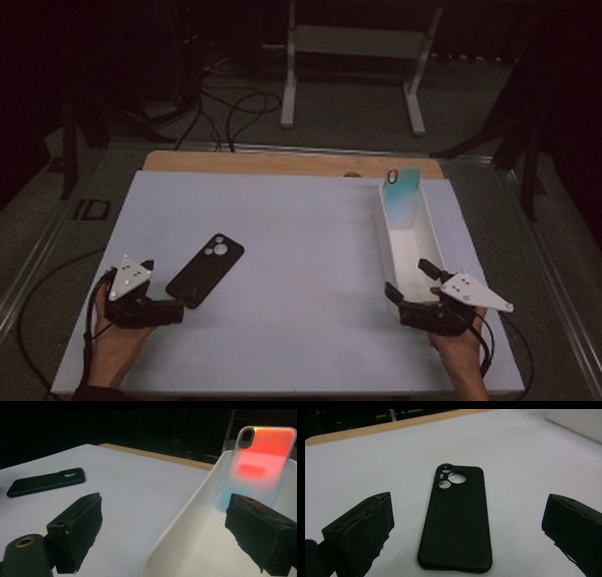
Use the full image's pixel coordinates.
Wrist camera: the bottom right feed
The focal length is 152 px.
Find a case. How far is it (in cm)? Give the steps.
Position in the image: (457, 521)
Endpoints: (426, 515), (488, 520)
Size in the image = √((488 − 426)² + (520 − 515)²) = 62 px
True size ≈ 7.5 cm
Distance from the camera = focal length × true size ÷ size in the image = 152 × 7.5 ÷ 62 = 18.4 cm
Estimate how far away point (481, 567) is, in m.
0.147
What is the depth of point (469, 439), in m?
0.332
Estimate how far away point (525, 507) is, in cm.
20.9
